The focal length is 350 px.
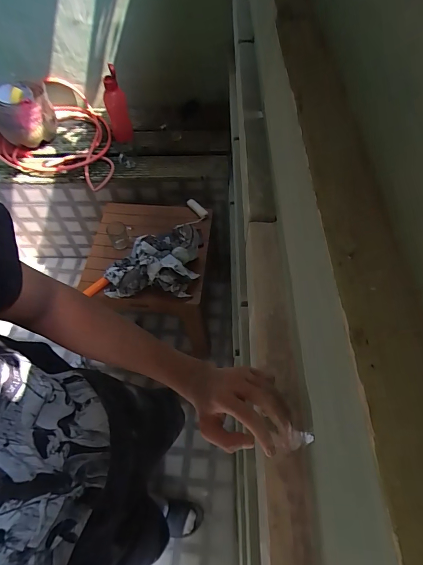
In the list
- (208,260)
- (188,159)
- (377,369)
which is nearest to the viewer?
(377,369)

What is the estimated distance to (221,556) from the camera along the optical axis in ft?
3.92

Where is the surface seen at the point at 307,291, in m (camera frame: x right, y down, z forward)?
(0.131, 0.012, 0.477)

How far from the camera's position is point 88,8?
1.20 meters

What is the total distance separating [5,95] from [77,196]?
43.9 cm

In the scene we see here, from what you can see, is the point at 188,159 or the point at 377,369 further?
the point at 188,159

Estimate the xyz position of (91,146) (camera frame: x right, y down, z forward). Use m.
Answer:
(-0.491, -0.555, 1.436)

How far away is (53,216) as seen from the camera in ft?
5.07

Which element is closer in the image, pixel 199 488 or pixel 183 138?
pixel 199 488

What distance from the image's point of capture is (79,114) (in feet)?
4.95

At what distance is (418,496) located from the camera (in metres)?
0.12

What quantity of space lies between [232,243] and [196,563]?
3.606 ft

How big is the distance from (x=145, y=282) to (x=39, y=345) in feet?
2.16

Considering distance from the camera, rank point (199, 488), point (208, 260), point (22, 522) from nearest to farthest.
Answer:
point (22, 522), point (199, 488), point (208, 260)

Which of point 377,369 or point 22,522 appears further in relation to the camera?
point 22,522

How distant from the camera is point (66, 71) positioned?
4.495 feet

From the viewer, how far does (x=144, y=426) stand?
2.027 feet

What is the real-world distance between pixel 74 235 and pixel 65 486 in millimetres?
1429

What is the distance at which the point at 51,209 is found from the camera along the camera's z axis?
1506 mm

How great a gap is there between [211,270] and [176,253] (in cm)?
85.9

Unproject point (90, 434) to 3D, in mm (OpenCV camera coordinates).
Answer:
(-155, 195, 450)

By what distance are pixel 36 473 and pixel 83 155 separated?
4.289 feet

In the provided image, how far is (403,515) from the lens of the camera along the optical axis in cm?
12.0
